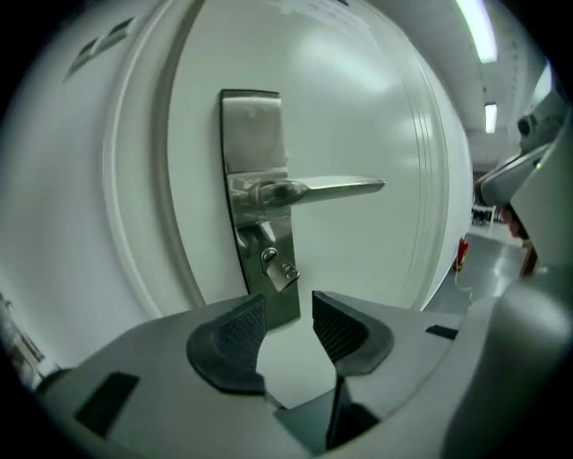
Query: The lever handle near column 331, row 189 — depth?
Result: 10.5 centimeters
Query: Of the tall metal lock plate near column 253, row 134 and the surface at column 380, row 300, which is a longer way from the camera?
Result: the surface at column 380, row 300
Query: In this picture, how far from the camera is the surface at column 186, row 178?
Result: 11.5 centimeters
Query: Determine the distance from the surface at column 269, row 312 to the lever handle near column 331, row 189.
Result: 17.1 centimeters
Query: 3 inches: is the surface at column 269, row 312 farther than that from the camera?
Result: yep
